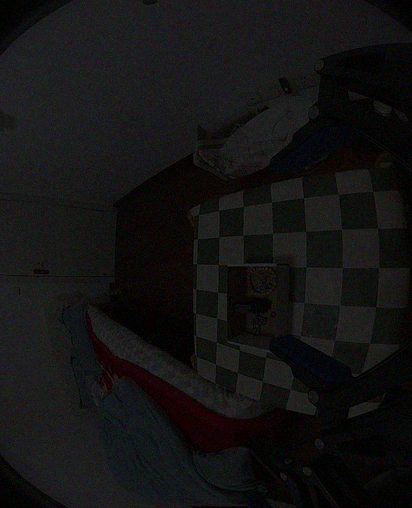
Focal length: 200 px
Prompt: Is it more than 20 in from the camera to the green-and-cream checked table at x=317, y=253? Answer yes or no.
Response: No.

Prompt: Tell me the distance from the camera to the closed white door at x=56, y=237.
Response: Along the camera's viewing axis, the closed white door at x=56, y=237 is 62.8 in out.

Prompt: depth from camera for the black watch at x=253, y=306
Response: The black watch at x=253, y=306 is at a depth of 16.0 in.

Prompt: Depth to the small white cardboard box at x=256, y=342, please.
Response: The estimated depth of the small white cardboard box at x=256, y=342 from the camera is 15.6 in.

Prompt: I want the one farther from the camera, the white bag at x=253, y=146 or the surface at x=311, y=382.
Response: Between the white bag at x=253, y=146 and the surface at x=311, y=382, the greater distance from the camera belongs to the white bag at x=253, y=146.

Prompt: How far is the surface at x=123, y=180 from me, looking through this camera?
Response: The camera sees the surface at x=123, y=180 at a depth of 60.5 in.

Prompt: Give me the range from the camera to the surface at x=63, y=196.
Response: The distance between the camera and the surface at x=63, y=196 comes out to 63.6 in.

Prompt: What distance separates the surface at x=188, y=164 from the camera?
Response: Judging by eye, the surface at x=188, y=164 is 53.1 in from the camera.

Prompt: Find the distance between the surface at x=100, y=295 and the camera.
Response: In this image, the depth of the surface at x=100, y=295 is roughly 78.1 in.

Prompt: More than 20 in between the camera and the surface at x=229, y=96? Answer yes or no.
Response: Yes.

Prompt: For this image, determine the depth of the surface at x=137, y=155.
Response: The estimated depth of the surface at x=137, y=155 from the camera is 45.6 in.

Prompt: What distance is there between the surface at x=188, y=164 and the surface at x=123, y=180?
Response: The actual distance between the surface at x=188, y=164 and the surface at x=123, y=180 is close to 25.7 in.

